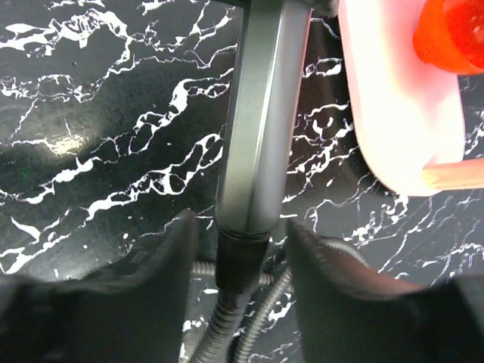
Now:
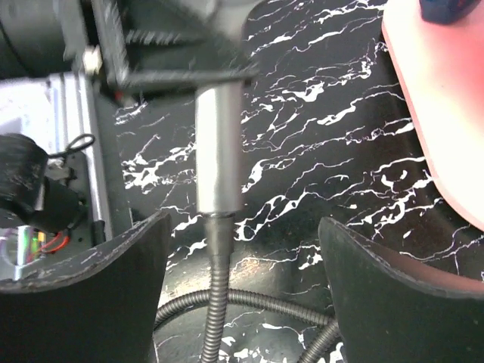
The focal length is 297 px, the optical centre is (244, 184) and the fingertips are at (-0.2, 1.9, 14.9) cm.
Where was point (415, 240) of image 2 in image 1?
[335, 187]
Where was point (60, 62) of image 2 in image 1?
out of view
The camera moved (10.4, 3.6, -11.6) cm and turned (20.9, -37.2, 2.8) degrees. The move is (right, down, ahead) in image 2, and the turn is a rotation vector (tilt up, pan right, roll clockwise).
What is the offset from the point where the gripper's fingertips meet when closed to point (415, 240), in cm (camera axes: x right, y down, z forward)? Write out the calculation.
Same point in image 1: (335, 187)
Lens distortion: small
Without the rotation = (335, 187) rotated by (-20.9, 37.2, -2.8) degrees = (696, 333)
Parallax in x = 696 - 415 = 281 px
Pixels from centre = 696 - 244 = 452 px
Depth = (focal length * move right - pixels from centre * move ahead) / parallax = (297 * 10.4 - 452 * (-11.6)) / 281 = (3088.8 - (-5243.2)) / 281 = 8332 / 281 = 29.7 cm
Right of the camera ≈ 17.3 cm
Down from the camera ≈ 5.6 cm
Offset = (right, down, depth) - fingertips = (17.3, 5.6, 29.7) - (-0.2, 1.9, 14.9) = (17.5, 3.7, 14.8) cm
Between the fingers? no
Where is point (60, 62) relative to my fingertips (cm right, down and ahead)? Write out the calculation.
Same point in image 1: out of view, so can't triangulate
Estimated depth ≈ 16.8 cm
Right of the camera ≈ -10.6 cm
Down from the camera ≈ -7.0 cm
Offset = (right, down, depth) - fingertips = (-10.6, -7.0, 16.8) - (-0.2, 1.9, 14.9) = (-10.4, -8.9, 1.9) cm
Between the fingers? no
